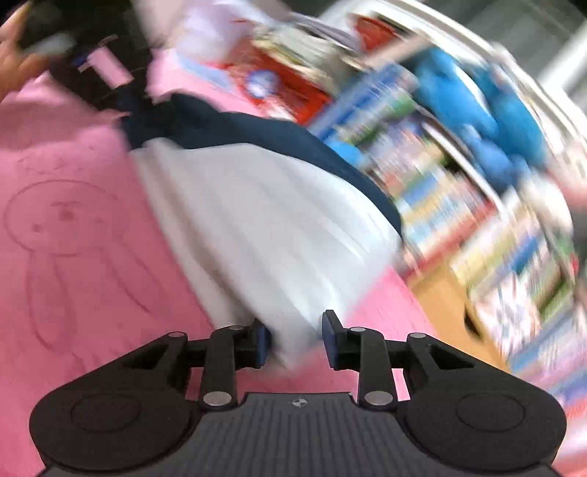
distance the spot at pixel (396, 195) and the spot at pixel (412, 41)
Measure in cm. 32.7
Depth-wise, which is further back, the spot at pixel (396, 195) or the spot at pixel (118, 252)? spot at pixel (396, 195)
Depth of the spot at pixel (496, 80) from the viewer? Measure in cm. 33.3
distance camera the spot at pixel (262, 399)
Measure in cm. 5.7
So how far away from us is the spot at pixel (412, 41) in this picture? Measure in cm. 38.9
